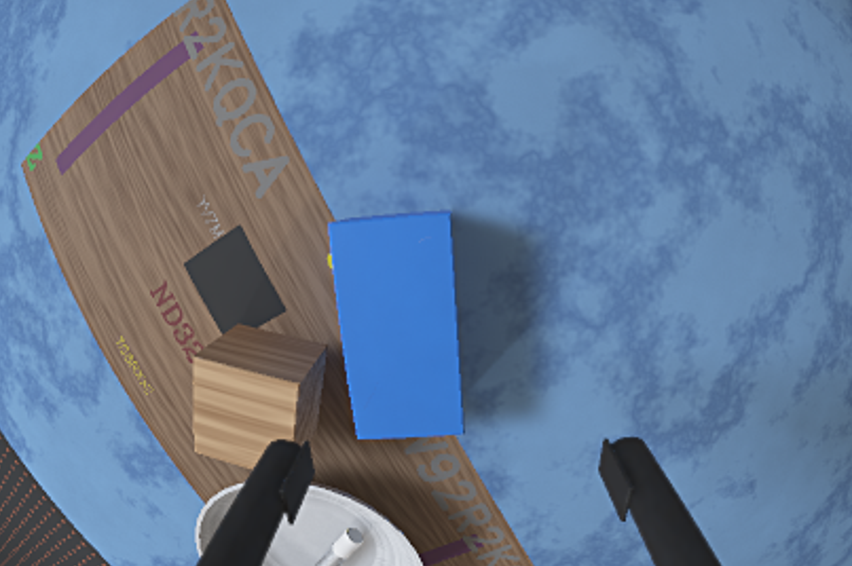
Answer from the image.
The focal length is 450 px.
What do the fingertips have to move, sideways, up/down and forward/back, to reach the block at pixel (400, 324)?
26 mm left, then 7 mm up, then 98 mm forward.

Approach-axis distance from fingertips to the battery at pixel (339, 552), please.
117 mm.

In the wrist camera's image, what's the vertical gap between the battery at pixel (339, 552) and the gripper's pointing direction?
167 mm down.

how much to move the arm left or right and up or down so it lines up with pixel (523, 55)
37 mm right, then 144 mm up.

Straight-line distance, gripper fingertips to the cube at pixel (254, 393)?
129 mm.

Determine if the end effector, advanced 200 mm along its pointing direction, would still be short of pixel (523, 55). (Y/N)
N.

